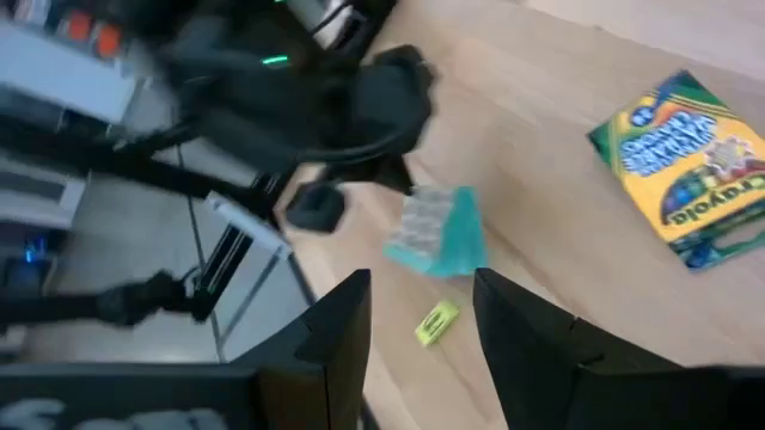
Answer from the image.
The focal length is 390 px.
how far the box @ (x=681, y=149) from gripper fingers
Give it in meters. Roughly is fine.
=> 0.23 m
